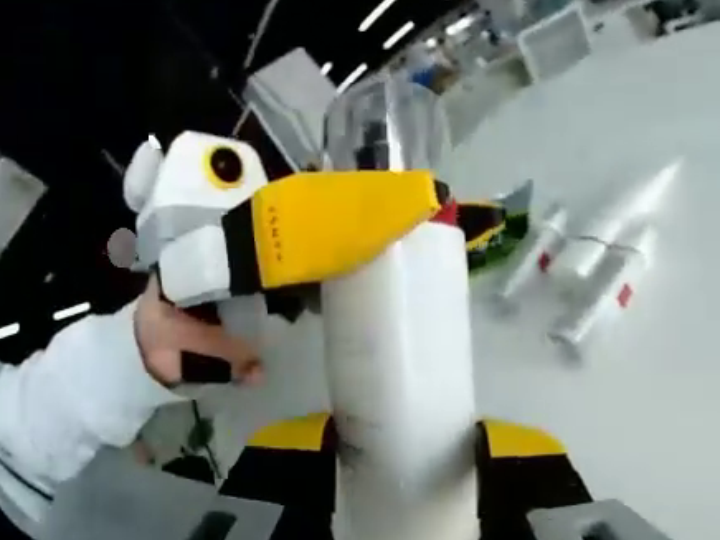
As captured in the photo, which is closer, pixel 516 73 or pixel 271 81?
pixel 516 73

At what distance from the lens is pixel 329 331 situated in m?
0.10

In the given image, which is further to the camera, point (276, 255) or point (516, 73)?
point (516, 73)

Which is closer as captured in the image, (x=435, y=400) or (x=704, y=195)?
(x=435, y=400)

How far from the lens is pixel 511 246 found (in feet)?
1.11

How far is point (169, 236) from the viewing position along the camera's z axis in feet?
0.50

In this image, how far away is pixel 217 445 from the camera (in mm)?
475

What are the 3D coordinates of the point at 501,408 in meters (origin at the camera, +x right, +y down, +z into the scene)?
(0.093, 0.096, 0.211)

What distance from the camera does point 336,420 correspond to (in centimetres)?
10.1

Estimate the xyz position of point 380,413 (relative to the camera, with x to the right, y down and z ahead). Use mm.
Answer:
(5, 39, 90)

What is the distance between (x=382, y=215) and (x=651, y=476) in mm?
177

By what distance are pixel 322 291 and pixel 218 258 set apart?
0.114 ft

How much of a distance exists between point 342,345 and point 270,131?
665 millimetres

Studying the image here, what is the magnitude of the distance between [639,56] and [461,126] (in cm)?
227.6

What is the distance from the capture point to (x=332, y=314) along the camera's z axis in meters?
0.10

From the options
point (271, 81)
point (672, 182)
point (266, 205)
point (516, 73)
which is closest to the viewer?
point (266, 205)

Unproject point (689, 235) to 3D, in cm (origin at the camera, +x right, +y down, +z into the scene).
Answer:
(24.2, -2.4, 17.3)

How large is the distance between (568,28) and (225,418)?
1.96m

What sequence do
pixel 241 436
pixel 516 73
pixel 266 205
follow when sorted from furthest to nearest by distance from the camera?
pixel 516 73, pixel 241 436, pixel 266 205

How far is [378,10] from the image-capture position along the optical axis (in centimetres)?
394.7

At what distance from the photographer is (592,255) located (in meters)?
0.21

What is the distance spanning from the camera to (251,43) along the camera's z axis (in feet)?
11.33

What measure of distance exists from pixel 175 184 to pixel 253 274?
93 millimetres
